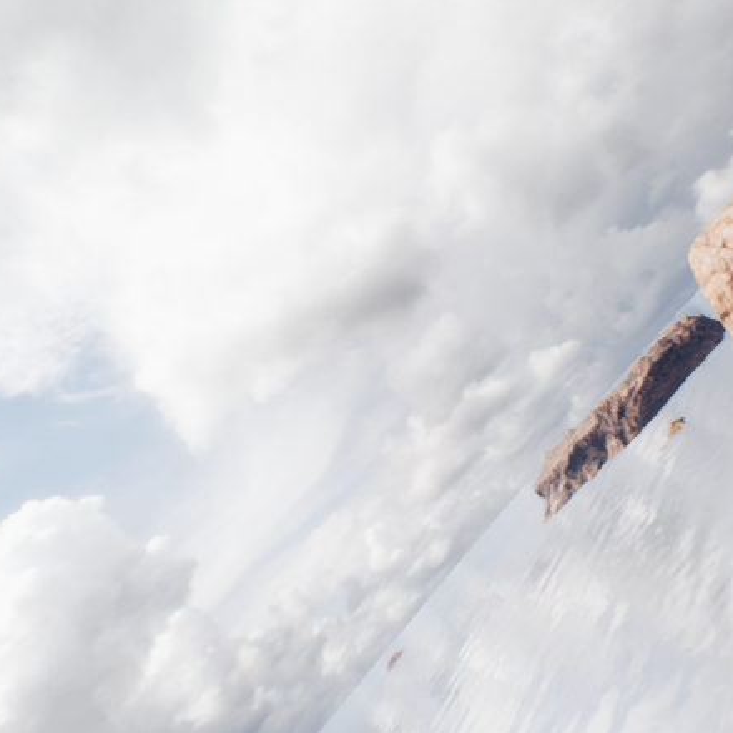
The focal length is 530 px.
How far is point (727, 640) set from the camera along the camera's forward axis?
174 feet

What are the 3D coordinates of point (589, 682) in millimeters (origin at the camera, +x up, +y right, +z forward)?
(-43246, 32079, 75769)

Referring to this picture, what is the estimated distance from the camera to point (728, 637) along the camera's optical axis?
5329 centimetres

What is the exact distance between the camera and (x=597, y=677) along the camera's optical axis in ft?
244

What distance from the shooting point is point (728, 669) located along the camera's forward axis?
164 ft

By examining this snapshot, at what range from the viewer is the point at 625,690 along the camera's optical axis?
65.1 meters

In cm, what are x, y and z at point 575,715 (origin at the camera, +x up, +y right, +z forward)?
(-4534, 2869, 7252)

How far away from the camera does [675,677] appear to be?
57.3 m

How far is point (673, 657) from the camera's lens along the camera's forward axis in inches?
2371

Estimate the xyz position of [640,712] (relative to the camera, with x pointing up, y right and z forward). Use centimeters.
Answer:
(-3714, 3071, 5894)

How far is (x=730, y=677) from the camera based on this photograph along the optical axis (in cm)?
4903

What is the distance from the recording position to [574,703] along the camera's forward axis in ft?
247
